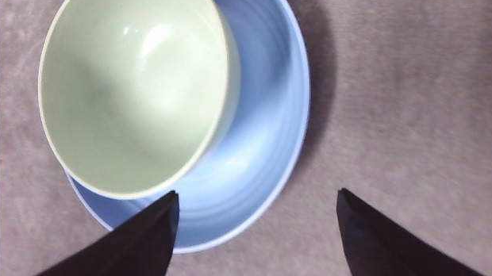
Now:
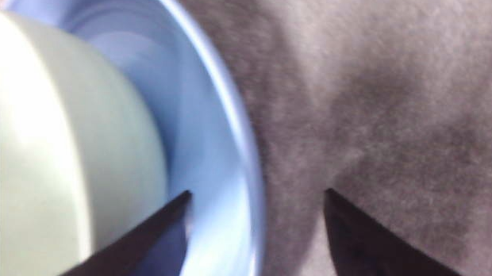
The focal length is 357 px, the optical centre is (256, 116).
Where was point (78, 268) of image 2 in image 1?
on the gripper
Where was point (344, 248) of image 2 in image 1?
on the gripper
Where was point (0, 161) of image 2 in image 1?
out of view
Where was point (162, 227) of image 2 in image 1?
on the gripper
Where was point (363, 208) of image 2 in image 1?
on the gripper
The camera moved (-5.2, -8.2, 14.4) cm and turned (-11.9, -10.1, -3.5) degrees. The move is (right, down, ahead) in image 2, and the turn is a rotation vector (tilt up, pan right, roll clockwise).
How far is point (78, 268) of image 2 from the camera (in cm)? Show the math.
In image 1: it moves with the camera, so can't triangulate
Estimated depth ≈ 7.7 cm
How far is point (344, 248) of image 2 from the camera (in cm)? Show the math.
In image 1: it moves with the camera, so can't triangulate
Estimated depth ≈ 9.9 cm
